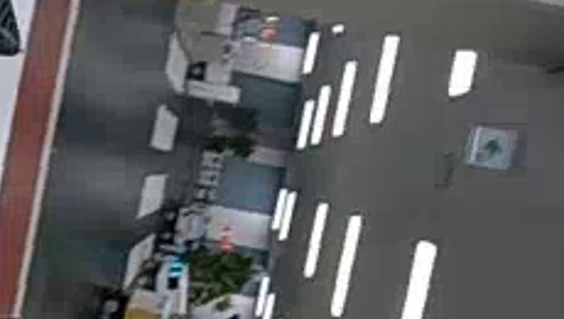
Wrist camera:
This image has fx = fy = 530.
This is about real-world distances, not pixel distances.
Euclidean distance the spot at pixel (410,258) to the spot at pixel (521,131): 1.70m
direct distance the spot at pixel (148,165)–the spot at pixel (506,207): 4.71m
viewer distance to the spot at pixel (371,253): 5.81m
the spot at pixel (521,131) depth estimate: 3.30m
